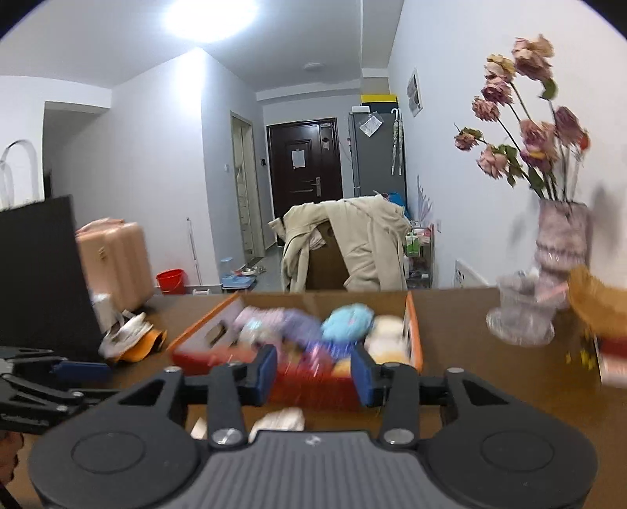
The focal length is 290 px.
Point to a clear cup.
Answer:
(521, 309)

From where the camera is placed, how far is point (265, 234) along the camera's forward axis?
4.573 m

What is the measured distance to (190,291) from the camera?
2990 mm

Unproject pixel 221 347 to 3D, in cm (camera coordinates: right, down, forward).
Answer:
(-15.9, 11.1, 47.2)

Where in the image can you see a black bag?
(39, 282)

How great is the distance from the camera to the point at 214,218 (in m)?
2.842

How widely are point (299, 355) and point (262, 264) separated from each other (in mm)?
3667

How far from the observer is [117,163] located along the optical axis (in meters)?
2.643

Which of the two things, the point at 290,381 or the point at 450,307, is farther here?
the point at 450,307

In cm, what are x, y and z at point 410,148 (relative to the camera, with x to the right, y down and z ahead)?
(89.6, -125.7, 242.6)

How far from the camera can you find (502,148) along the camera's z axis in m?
0.516

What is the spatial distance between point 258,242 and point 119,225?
3639 mm

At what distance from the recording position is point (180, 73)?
224.7cm

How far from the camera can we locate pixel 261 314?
52.1 centimetres

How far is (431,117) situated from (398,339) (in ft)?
5.934

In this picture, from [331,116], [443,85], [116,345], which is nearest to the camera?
[116,345]

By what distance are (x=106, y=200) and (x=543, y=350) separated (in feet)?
13.056

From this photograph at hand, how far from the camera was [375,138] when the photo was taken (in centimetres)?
272.7

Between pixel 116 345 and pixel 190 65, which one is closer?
pixel 116 345
